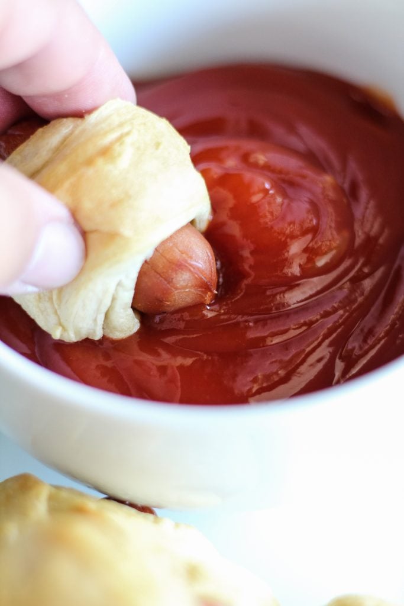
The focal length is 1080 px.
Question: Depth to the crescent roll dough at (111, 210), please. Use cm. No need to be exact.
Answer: 18 cm

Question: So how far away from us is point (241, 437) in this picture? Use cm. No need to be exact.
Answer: 16 cm

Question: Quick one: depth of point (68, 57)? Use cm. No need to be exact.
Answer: 20 cm

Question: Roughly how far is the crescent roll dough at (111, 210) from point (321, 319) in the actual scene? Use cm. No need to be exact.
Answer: 5 cm

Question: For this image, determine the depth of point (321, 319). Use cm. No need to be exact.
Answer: 20 cm

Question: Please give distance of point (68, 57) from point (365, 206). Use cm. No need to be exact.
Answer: 7 cm

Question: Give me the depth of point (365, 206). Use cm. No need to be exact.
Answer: 22 cm

